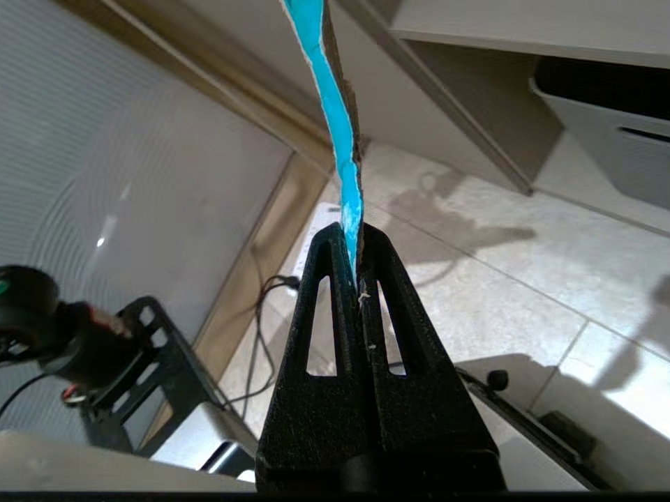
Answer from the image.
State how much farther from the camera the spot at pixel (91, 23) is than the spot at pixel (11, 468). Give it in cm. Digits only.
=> 54.0
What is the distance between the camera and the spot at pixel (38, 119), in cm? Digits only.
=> 74.2
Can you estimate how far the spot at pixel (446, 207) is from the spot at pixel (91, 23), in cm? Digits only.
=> 70.2
